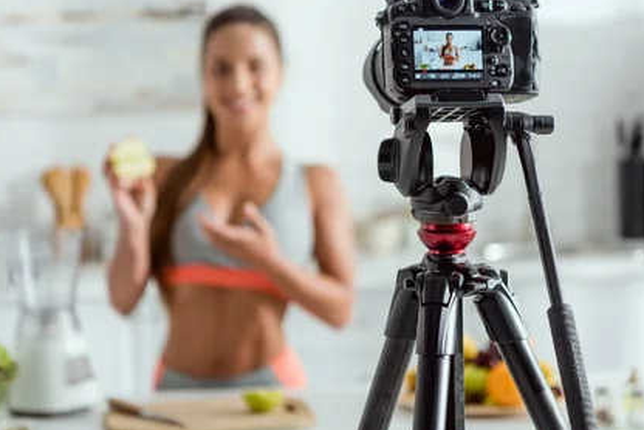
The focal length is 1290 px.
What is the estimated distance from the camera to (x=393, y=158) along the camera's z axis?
1.29m

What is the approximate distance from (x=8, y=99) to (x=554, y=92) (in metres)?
1.64

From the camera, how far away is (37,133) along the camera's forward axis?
376cm

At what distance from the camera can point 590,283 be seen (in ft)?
11.5

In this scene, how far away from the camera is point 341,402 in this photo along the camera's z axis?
2.14 meters

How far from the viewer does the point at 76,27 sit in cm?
375

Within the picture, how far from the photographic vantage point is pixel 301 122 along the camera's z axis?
3868mm

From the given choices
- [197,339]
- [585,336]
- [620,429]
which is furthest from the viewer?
[585,336]

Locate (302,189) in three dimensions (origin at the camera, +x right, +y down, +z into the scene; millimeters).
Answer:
(-39, -52, 2633)

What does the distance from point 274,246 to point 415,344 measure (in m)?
1.00

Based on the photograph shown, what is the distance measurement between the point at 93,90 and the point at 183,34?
1.01 feet

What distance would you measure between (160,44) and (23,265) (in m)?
1.82

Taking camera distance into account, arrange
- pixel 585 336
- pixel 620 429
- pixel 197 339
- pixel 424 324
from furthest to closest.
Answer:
pixel 585 336 → pixel 197 339 → pixel 620 429 → pixel 424 324

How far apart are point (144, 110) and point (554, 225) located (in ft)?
4.24

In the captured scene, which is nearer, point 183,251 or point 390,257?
point 183,251

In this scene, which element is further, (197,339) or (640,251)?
(640,251)

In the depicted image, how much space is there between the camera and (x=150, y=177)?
8.56 ft

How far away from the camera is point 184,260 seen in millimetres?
2532

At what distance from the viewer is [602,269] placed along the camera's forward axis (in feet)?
11.4

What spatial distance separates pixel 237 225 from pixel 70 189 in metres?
1.20

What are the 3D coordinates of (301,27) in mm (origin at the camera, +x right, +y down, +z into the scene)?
(-63, -562, 3842)

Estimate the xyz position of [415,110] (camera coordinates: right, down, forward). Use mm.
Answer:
(89, -99, 1223)

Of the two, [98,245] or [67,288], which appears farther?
[98,245]
